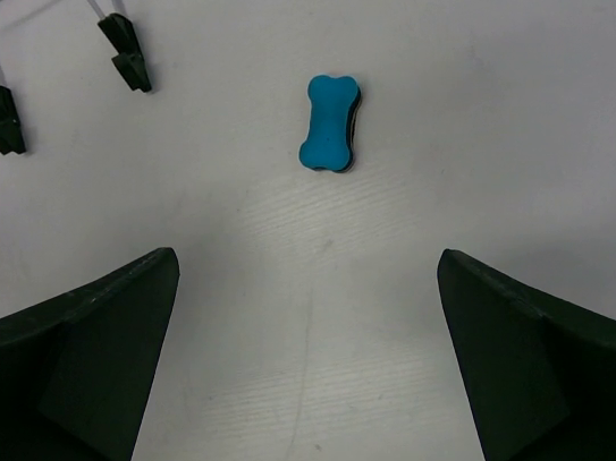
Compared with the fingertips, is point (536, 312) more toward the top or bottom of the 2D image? Bottom
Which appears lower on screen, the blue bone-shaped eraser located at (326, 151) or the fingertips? The fingertips
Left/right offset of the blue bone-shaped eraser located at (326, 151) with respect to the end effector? Right by 1.7 cm
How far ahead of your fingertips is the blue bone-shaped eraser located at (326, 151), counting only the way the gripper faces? 15.7 cm
